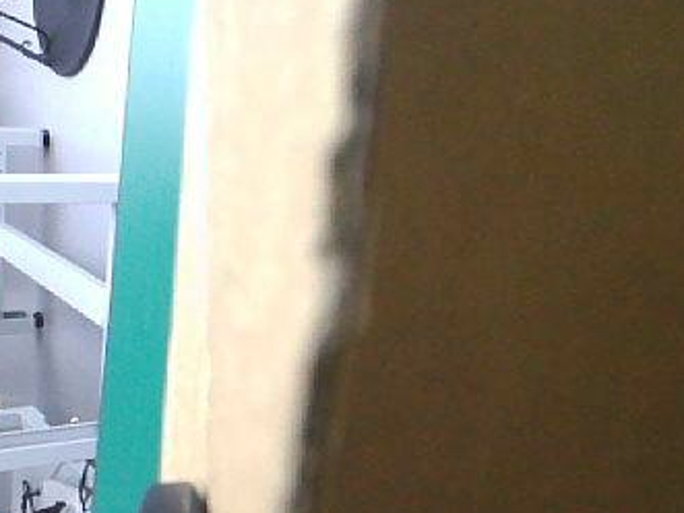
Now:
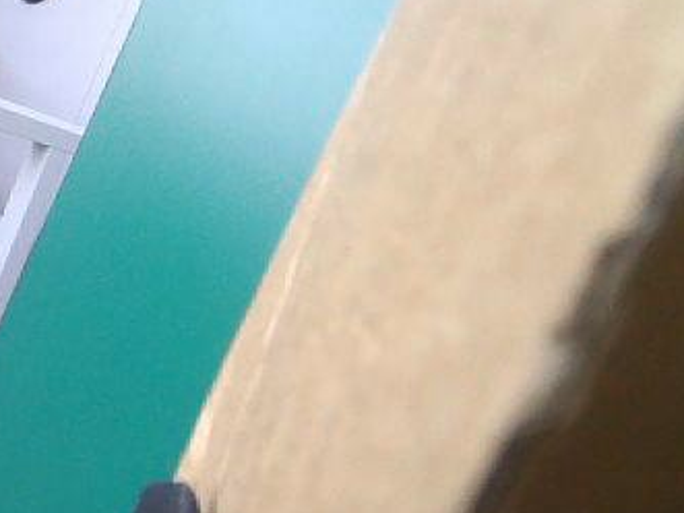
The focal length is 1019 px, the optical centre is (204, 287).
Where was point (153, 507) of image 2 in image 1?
on the gripper
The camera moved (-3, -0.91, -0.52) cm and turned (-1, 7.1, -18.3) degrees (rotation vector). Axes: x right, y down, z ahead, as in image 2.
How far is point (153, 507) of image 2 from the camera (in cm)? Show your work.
In image 1: it moves with the camera, so can't triangulate
Depth by eye ≈ 10.8 cm
